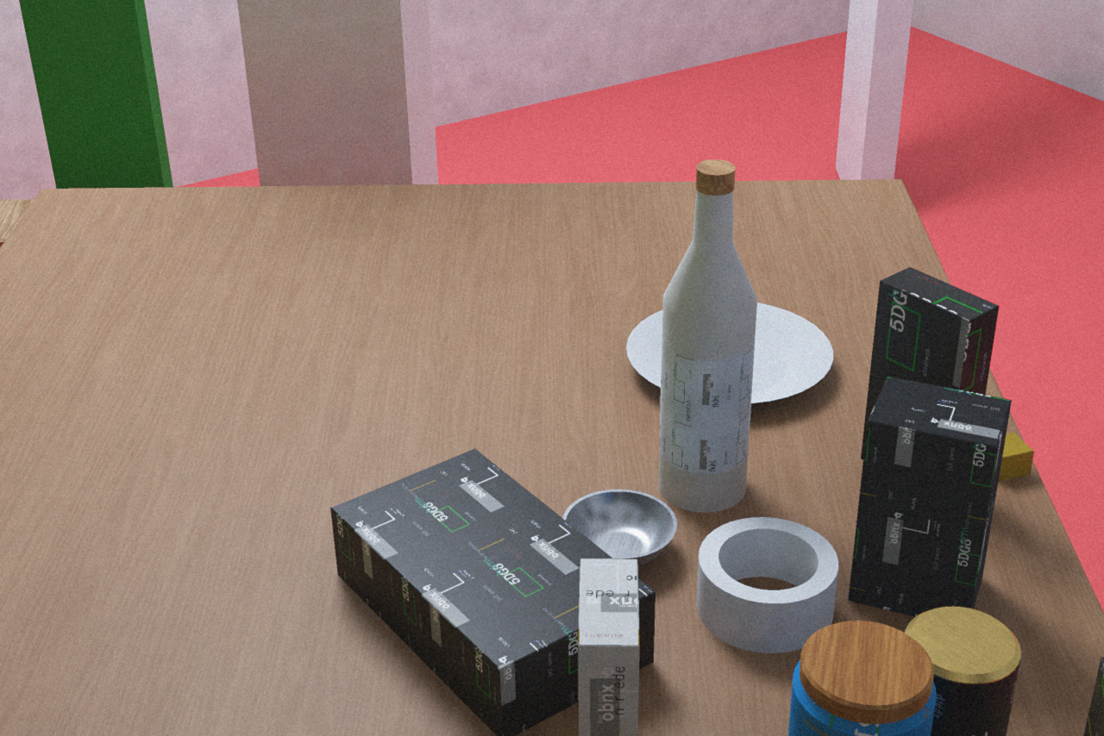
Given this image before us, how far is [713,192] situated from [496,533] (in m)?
0.310

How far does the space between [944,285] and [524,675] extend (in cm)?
48.8

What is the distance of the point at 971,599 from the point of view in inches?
45.26

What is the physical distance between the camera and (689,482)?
1.286 metres

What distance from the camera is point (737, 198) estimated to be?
6.038 ft

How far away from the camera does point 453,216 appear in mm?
1809

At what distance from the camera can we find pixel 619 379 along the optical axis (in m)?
1.486

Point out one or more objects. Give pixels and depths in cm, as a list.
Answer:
- bottle (707, 358): 122.0 cm
- box (477, 585): 111.2 cm

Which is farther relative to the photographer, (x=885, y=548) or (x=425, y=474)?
(x=425, y=474)

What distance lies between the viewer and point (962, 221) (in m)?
3.374

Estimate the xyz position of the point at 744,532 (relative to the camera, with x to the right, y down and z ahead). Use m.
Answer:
(0.151, 0.129, 1.197)

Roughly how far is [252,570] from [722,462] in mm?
396

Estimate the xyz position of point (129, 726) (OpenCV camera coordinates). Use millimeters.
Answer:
(-301, 256, 1090)

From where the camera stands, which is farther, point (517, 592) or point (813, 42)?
point (813, 42)

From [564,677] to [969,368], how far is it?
0.426 metres

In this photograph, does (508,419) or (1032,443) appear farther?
(1032,443)

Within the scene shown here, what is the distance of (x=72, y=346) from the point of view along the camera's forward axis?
1.559 metres

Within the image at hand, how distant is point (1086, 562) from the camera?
2.343 metres
